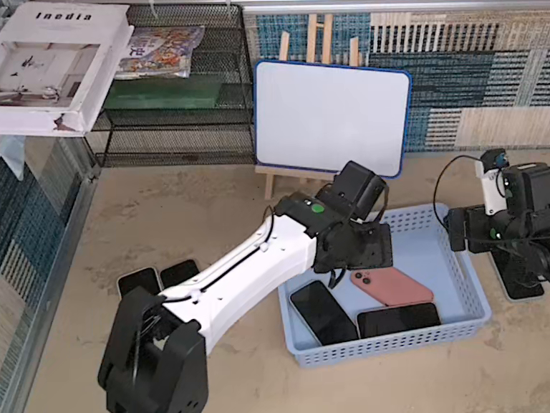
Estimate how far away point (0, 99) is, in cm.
71.7
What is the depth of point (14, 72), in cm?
75.6
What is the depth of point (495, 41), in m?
1.056
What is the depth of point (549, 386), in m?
0.897
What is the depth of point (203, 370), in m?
0.496
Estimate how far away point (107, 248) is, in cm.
109.2
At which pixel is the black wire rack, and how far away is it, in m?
(202, 117), 1.171 m
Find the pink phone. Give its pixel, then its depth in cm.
(391, 287), 100.3 cm
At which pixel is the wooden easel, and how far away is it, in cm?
(271, 173), 110.5 cm
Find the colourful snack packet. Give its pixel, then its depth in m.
(158, 50), 0.864 m
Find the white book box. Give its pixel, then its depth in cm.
(51, 67), 76.7 cm
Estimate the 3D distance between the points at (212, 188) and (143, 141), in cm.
19.2
